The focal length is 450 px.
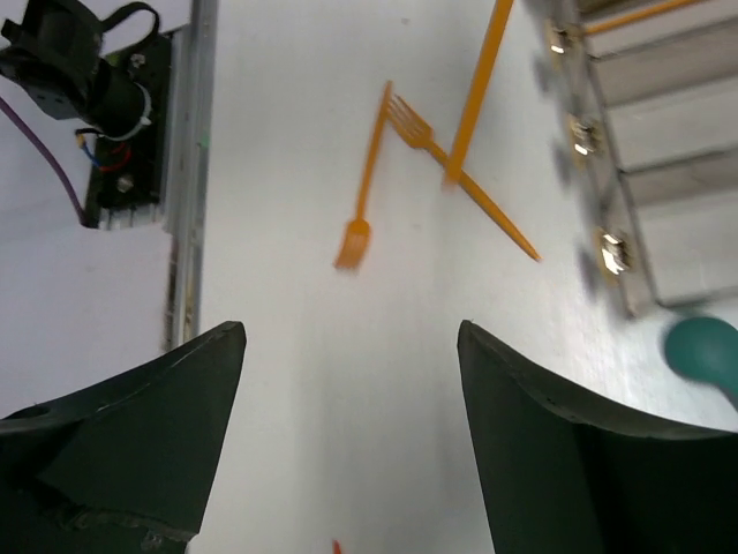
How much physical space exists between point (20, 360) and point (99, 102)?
27.6 cm

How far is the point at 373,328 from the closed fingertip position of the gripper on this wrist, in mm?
202

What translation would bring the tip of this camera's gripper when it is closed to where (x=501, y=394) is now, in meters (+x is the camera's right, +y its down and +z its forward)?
(0.037, 0.009, -0.045)

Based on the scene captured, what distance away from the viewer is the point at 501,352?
11.4cm

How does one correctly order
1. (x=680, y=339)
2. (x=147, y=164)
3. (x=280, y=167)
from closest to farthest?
(x=680, y=339), (x=280, y=167), (x=147, y=164)

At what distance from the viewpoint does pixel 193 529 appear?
10.9cm

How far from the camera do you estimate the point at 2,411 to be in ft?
1.487

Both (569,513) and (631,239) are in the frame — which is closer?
(569,513)

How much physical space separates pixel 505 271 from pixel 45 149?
1.768 feet

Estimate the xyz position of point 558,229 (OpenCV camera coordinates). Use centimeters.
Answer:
(13.6, -3.9, 32.3)

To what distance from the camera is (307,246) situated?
387mm

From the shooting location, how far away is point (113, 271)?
448mm

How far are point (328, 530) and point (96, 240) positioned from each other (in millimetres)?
367

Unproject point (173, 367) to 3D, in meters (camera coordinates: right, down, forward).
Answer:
(-0.044, 0.019, 0.101)

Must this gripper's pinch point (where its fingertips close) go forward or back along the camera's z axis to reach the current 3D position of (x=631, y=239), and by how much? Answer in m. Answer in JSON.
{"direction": "forward", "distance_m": 0.104}

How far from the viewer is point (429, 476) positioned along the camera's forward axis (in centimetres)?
31.2

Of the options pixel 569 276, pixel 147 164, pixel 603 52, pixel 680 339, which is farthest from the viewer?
pixel 147 164

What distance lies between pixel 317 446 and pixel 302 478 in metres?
0.027

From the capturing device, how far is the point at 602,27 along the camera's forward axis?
1.132 ft

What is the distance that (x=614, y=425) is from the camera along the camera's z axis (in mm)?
70

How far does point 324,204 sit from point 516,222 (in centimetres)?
15.9

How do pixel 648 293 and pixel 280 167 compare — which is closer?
pixel 648 293

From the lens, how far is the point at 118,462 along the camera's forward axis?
7.6 cm

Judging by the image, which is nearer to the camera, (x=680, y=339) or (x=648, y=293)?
(x=648, y=293)

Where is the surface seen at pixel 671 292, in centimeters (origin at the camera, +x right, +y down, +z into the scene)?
(19.6, 0.6, 29.0)

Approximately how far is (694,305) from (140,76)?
563 millimetres

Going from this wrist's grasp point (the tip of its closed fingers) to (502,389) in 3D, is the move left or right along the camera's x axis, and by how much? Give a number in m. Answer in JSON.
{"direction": "right", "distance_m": 0.037}
